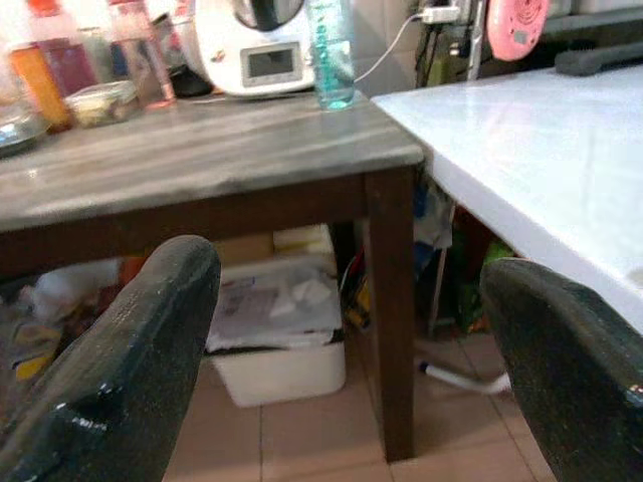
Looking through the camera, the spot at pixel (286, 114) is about 703 millimeters away.
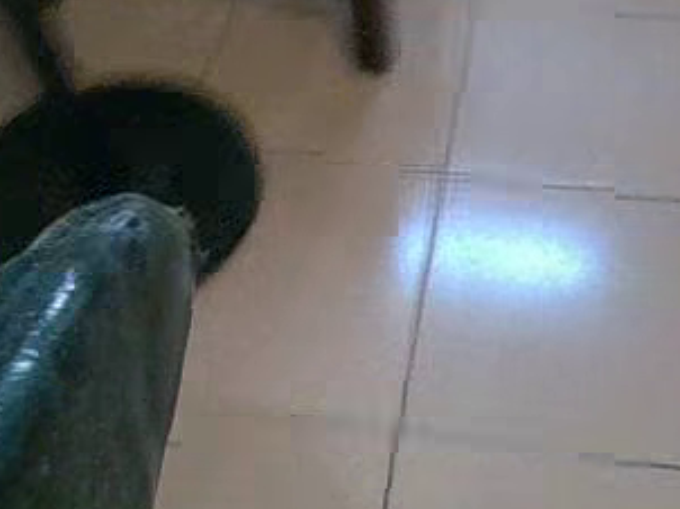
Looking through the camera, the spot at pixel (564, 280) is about 859 millimeters away.
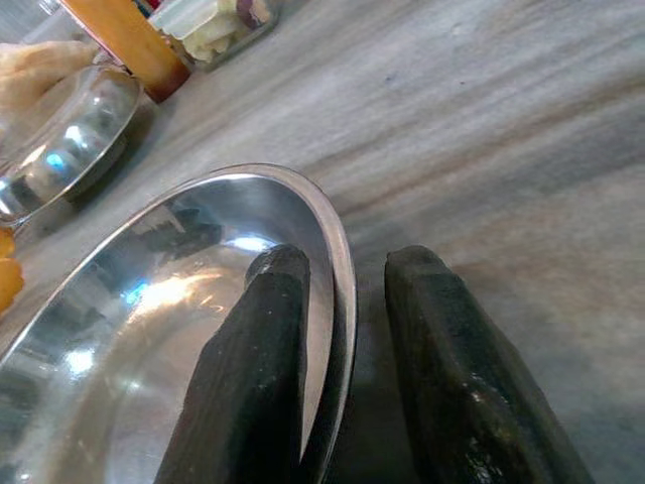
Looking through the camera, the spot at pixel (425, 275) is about 81 millimeters away.
